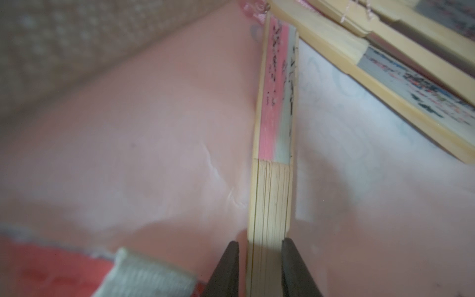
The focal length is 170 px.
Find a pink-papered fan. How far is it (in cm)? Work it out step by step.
Position in the image: (272, 200)
Opposite edges: (252, 154), (293, 157)
Apparent size = √((293 − 252)² + (157 − 154)²) = 41 px
Actual size ≈ 2.6 cm
Depth = focal length × actual size / apparent size = 170 × 2.6 / 41 = 10.8 cm
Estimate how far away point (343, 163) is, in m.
0.12
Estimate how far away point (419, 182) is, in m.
0.12
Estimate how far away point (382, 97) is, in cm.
12.8
